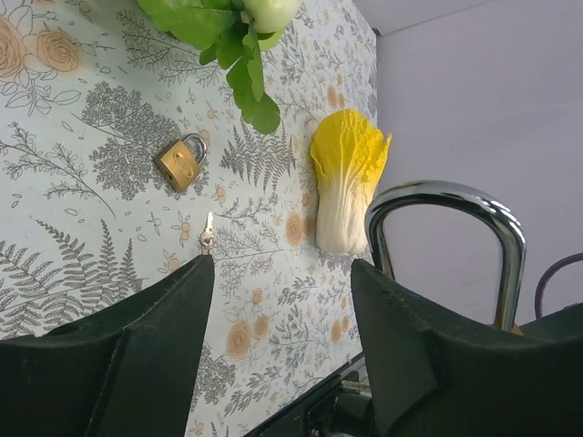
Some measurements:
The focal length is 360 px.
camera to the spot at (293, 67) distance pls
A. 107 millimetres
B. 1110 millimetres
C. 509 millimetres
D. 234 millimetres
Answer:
C.
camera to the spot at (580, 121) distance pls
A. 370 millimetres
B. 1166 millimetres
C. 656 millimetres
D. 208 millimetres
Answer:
C.
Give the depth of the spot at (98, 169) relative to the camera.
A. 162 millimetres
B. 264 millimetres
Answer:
B.
